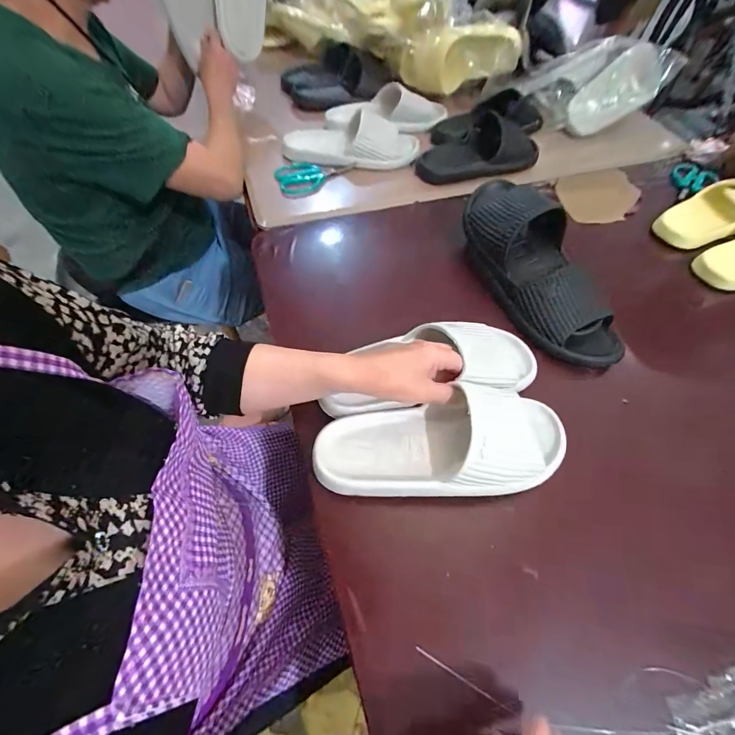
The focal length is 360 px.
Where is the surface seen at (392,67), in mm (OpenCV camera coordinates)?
(58, -697, 830)

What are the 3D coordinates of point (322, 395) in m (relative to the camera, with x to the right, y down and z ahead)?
(-0.050, 0.031, 0.396)

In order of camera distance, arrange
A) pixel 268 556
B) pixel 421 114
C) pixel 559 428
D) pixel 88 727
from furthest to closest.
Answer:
pixel 421 114 > pixel 268 556 > pixel 559 428 > pixel 88 727

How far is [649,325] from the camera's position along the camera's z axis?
0.579 metres

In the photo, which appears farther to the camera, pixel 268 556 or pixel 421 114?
pixel 421 114

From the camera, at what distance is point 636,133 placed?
85.1 cm

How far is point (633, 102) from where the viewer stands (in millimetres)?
826

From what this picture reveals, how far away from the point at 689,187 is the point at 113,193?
105.4 cm

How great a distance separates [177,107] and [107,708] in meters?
1.085

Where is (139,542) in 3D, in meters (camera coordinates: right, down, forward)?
(-0.142, 0.109, 0.223)

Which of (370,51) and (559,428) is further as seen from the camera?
(370,51)

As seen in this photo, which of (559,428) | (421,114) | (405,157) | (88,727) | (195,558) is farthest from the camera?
(421,114)

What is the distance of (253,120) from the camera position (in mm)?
734

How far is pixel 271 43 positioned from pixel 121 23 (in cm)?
33.5

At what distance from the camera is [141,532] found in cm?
22.7

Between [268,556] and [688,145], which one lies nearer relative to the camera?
[268,556]

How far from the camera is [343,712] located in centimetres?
88.4

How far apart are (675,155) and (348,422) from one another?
3.301 ft

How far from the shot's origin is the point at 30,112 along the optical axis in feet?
1.610

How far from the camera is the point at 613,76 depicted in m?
0.800

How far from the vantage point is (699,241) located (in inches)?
24.79

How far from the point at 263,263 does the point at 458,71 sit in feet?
2.068

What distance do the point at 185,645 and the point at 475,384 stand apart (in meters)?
0.324
